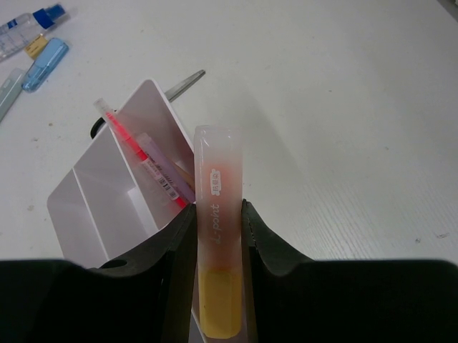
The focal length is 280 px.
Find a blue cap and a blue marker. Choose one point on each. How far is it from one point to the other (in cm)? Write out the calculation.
Blue cap: at (45, 17), depth: about 39.1 cm
Blue marker: at (56, 49), depth: about 38.1 cm
Offset in the image plane: about 5.3 cm
Depth offset = 39.1 - 38.1 = 1.0 cm
Total distance = sqrt(offset in the image plane^2 + depth offset^2) = sqrt(5.3^2 + 1.0^2) = 5.4 cm
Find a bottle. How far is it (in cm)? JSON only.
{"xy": [19, 31], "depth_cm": 38.6}
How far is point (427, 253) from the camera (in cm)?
25.5
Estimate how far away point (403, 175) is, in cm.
27.7
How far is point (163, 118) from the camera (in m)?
0.23
